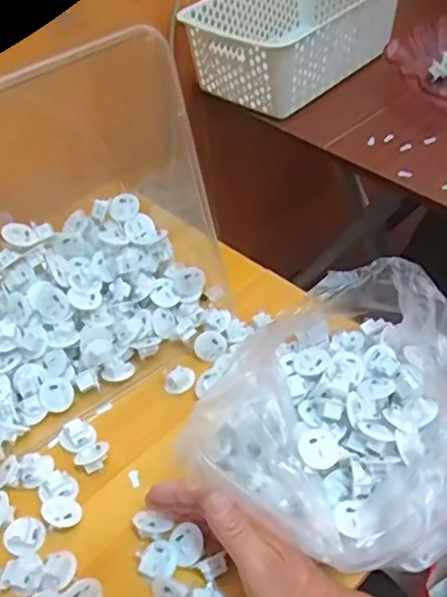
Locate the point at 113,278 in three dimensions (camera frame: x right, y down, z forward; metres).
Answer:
(-0.113, -0.020, 0.627)

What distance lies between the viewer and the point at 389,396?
20.49 inches

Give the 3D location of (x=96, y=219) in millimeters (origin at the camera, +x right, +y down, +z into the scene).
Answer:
(-133, -83, 646)

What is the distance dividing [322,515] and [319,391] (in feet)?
0.376

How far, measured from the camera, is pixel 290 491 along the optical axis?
0.457m

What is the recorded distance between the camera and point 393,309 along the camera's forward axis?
0.555m

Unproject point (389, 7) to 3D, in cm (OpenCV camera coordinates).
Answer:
(24.2, -42.2, 90.4)

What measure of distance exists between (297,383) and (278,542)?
16.7cm

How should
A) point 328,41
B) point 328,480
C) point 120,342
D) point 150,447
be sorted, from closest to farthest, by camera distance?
point 328,480 < point 150,447 < point 120,342 < point 328,41

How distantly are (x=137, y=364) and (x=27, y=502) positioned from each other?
16.7cm

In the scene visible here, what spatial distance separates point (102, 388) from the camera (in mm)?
592

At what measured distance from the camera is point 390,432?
0.486 meters

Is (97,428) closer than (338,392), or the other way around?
(338,392)

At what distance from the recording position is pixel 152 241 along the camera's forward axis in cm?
63.3

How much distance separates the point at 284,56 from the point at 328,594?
65.1cm

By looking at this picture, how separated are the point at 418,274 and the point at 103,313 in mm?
305

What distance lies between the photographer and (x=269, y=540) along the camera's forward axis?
395mm

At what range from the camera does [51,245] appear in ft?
2.043

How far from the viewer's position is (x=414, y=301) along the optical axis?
0.507 metres

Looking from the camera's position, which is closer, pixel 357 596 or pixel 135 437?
pixel 357 596

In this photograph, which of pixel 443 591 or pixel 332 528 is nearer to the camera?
pixel 332 528

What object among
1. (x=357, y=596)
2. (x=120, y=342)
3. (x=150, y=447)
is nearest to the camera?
(x=357, y=596)

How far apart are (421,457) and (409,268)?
15.7 centimetres
